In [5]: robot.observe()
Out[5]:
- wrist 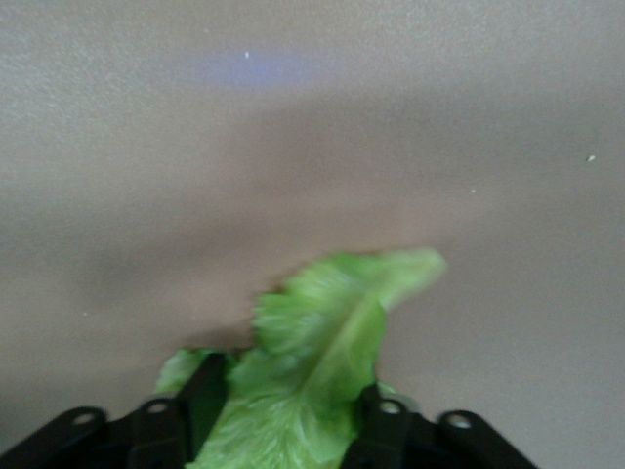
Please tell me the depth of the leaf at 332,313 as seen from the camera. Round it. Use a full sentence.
The leaf at 332,313 has a depth from the camera of 0.14 m.
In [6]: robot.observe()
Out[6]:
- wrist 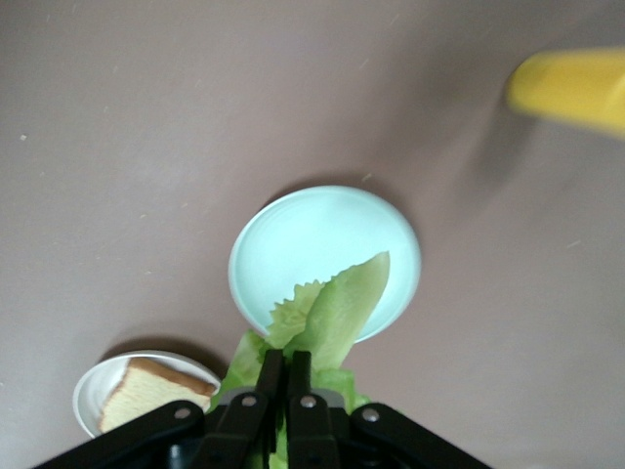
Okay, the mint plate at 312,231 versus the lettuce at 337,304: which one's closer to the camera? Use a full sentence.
Between the mint plate at 312,231 and the lettuce at 337,304, the one more in the foreground is the lettuce.
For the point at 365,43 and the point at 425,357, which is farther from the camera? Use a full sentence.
Looking at the point at 365,43 and the point at 425,357, the one further back is the point at 425,357.
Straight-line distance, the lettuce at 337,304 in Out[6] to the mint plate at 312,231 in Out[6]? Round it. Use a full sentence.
A string stretched from the lettuce at 337,304 in Out[6] to the mint plate at 312,231 in Out[6] would measure 0.23 m.
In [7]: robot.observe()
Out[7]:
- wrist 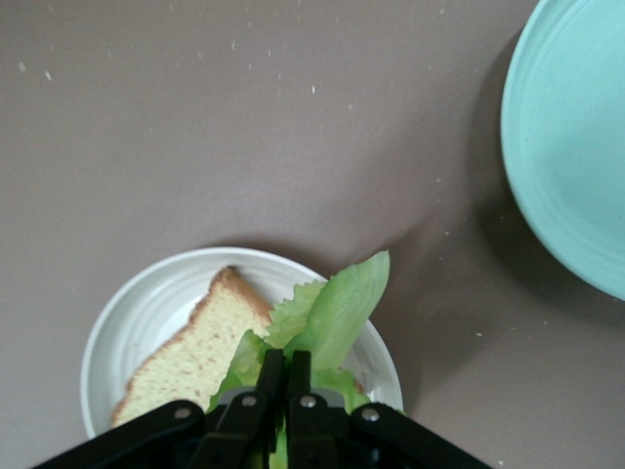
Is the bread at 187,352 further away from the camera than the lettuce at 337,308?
Yes.
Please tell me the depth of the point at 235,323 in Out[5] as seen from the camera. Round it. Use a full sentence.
The point at 235,323 in Out[5] has a depth from the camera of 0.15 m.
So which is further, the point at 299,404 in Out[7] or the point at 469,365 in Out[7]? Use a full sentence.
Out of the point at 299,404 in Out[7] and the point at 469,365 in Out[7], the one further from the camera is the point at 469,365 in Out[7].
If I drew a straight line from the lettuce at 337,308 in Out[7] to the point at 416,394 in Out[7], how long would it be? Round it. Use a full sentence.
The estimated distance from the point at 416,394 in Out[7] to the lettuce at 337,308 in Out[7] is 0.11 m.
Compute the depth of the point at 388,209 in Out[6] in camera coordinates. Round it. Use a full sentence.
The camera sees the point at 388,209 in Out[6] at a depth of 0.38 m.
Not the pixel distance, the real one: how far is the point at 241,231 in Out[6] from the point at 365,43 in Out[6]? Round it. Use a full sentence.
The 3D distance between the point at 241,231 in Out[6] and the point at 365,43 in Out[6] comes to 0.22 m.
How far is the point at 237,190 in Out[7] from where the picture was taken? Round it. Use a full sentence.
The camera is separated from the point at 237,190 in Out[7] by 0.24 m.
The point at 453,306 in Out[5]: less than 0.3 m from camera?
Yes.
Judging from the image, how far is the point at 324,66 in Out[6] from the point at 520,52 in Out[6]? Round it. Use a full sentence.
Going straight from the point at 324,66 in Out[6] to the point at 520,52 in Out[6] covers 0.18 m.
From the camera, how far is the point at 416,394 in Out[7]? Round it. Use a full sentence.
From the lens, the point at 416,394 in Out[7] is about 0.24 m away.
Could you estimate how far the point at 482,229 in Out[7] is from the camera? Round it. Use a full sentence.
The point at 482,229 in Out[7] appears at a camera distance of 0.22 m.
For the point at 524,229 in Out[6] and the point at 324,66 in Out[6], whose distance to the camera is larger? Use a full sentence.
Of the point at 524,229 in Out[6] and the point at 324,66 in Out[6], the more remote from the camera is the point at 524,229 in Out[6].
